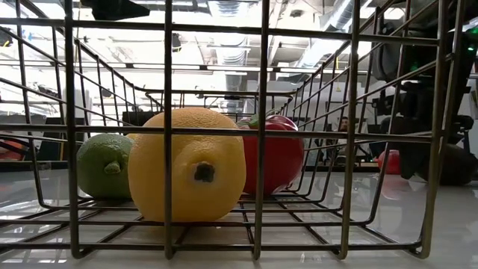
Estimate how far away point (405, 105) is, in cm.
37.7
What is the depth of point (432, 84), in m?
0.346
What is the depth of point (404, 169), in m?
0.379
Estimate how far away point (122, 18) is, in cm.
46.1
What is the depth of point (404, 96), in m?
0.383
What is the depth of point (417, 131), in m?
0.311
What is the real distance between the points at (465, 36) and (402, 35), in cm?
9.2
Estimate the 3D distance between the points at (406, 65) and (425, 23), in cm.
7.9
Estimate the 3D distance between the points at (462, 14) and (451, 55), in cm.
5.1
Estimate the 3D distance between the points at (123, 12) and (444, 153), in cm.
60.8
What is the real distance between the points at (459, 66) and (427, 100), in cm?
5.5
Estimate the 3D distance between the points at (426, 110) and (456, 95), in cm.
3.8
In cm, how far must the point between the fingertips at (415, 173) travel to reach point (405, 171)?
4.1
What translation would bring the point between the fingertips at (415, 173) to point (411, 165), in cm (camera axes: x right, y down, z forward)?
-3.2, -1.8, -3.6
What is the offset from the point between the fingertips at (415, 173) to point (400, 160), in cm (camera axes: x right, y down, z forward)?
-4.1, -2.5, -2.4
